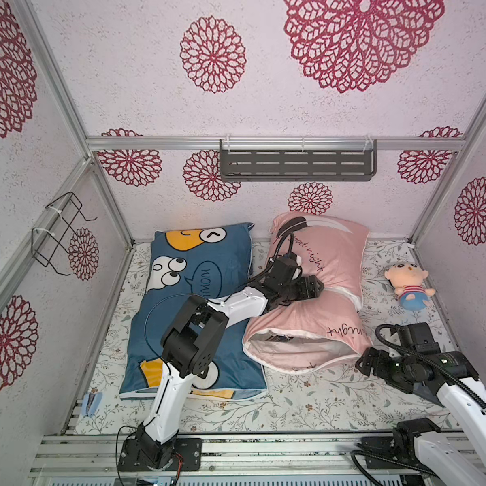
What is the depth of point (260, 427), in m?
0.80
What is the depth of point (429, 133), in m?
0.95
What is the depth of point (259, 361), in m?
0.89
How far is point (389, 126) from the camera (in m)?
0.93
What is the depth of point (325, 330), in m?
0.82
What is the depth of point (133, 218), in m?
1.18
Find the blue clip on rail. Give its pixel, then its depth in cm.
(91, 401), 82.1 cm
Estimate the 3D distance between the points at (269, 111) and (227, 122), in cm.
13.0
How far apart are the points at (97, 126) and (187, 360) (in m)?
0.79
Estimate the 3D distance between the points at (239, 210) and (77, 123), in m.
0.57
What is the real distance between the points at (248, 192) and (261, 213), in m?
0.11
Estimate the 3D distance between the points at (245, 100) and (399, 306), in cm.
82.0
